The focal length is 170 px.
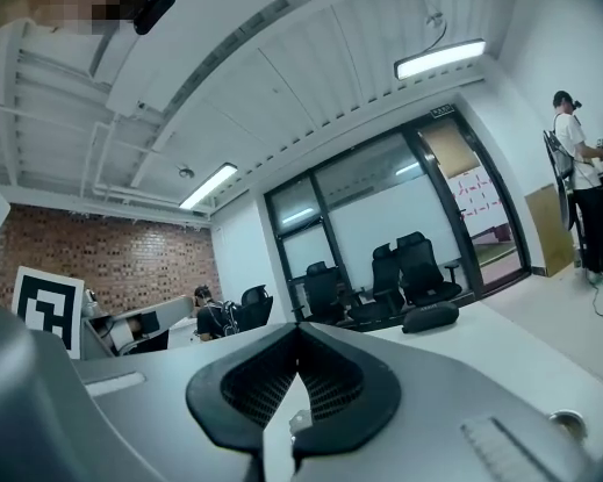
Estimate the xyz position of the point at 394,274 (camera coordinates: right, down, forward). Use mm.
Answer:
(1092, 399, 1916)

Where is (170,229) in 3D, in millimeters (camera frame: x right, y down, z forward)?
(-2282, -193, 2613)

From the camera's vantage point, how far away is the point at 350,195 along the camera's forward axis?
2488mm

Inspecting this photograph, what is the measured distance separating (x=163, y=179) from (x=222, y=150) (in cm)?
105.6

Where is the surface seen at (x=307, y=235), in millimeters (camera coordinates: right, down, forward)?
(92, -91, 2746)

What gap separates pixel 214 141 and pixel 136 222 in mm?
1789

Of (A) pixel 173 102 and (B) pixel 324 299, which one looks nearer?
(A) pixel 173 102

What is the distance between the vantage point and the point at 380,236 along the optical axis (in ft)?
7.454

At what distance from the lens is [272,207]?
308.6cm

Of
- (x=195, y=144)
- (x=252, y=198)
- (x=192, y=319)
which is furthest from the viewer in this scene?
(x=252, y=198)

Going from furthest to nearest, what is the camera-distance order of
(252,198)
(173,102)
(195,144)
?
(252,198) > (195,144) > (173,102)

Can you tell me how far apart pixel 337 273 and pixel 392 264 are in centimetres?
72.8

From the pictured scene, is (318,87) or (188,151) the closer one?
(318,87)

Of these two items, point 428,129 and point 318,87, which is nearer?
point 318,87

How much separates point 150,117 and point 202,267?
248.5cm

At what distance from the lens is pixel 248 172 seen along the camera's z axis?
2.802m

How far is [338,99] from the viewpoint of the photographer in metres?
1.806

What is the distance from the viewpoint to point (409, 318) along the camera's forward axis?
0.456 metres

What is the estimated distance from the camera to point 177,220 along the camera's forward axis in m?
2.642

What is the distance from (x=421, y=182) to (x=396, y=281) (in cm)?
136.6

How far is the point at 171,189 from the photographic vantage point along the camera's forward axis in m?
2.424

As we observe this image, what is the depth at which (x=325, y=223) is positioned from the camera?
256.2 centimetres

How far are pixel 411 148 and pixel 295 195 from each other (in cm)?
194.7
